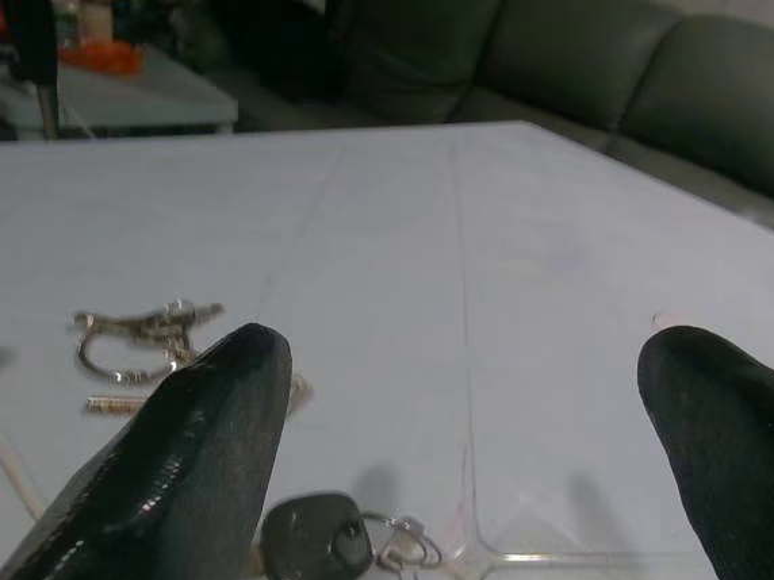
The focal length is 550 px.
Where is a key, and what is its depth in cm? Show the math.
Position in the image: (317, 548)
Edges: (261, 557), (369, 538)
Size in pixels = sqrt((369 - 261)^2 + (557 - 538)^2) = 110 px
True size: about 3.4 cm
Distance = focal length * true size / size in pixels = 550 * 3.4 / 110 = 17.0 cm
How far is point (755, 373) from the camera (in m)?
0.077
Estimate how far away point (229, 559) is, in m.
0.072
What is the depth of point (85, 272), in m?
0.270
